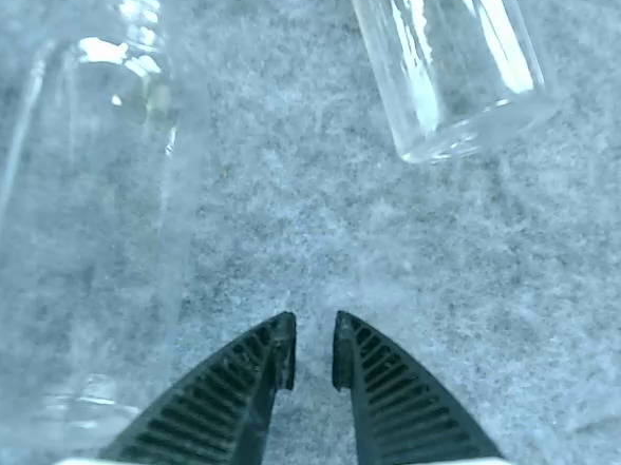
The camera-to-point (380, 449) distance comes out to 8.3 cm.
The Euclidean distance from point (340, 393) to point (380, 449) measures 5.0 cm.
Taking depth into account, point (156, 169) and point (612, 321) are 14.1 cm apart.
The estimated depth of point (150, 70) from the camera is 14.1 cm.
